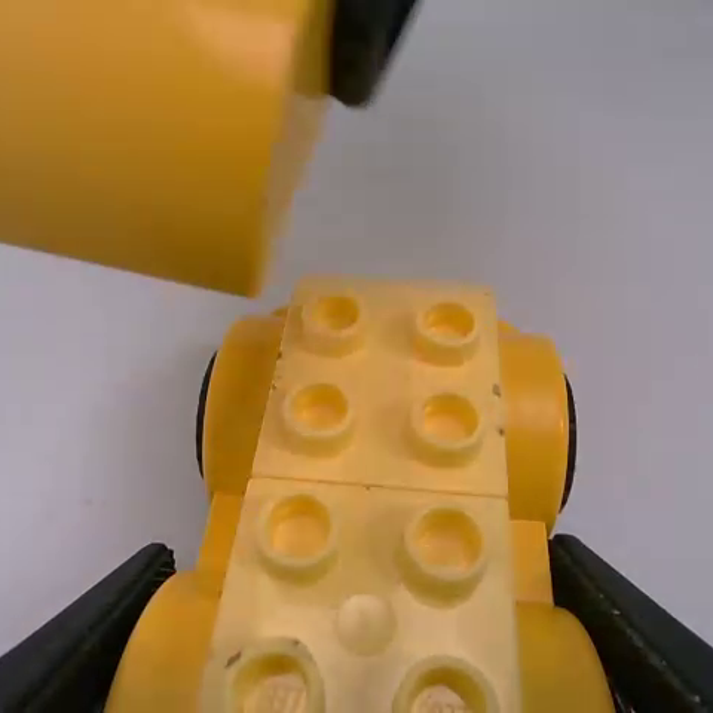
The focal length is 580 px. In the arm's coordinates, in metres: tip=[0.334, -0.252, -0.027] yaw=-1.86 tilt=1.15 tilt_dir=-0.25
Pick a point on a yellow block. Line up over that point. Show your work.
Yellow block: at (88, 141)
Where the gripper would land: (357, 572)
Gap right in the picture ≈ -0.015 m
Gap up in the picture ≈ 0.007 m
Picture right, in the arm's axes = (cos(yaw), sin(yaw)) = (cos(-1.86), sin(-1.86)) = (-0.285, -0.958)
Picture up, in the arm's axes = (-sin(yaw), cos(yaw)) = (0.958, -0.285)
Move = gap right × picture right + gap up × picture up = -0.015 × (-0.285, -0.958) + 0.007 × (0.958, -0.285) = (0.011, 0.012) m
New position = tip + move = (0.334, -0.252) + (0.011, 0.012) = (0.345, -0.240) m
Distance to move = √(0.011² + 0.012²) = 0.016 m
Lined up to begin with (within 0.02 m)? 0.016 < 0.02, so yes
